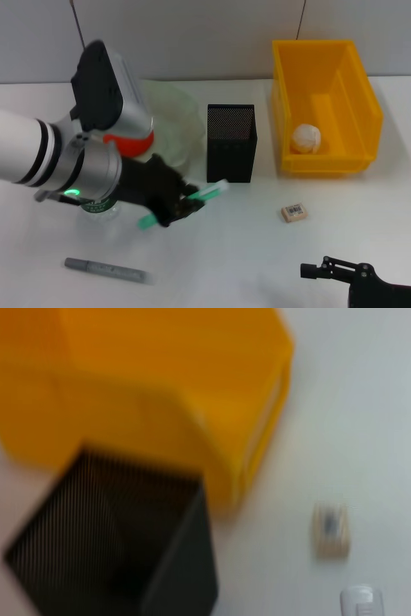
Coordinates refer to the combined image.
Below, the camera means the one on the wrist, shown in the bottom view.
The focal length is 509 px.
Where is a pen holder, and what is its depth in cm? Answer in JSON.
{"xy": [119, 554], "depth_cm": 32.2}
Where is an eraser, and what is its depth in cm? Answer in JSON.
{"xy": [331, 530], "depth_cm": 34.8}
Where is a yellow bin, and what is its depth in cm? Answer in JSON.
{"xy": [152, 371], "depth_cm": 45.9}
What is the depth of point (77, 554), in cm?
28.1
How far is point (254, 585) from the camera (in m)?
0.338
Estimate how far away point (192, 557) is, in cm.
26.0
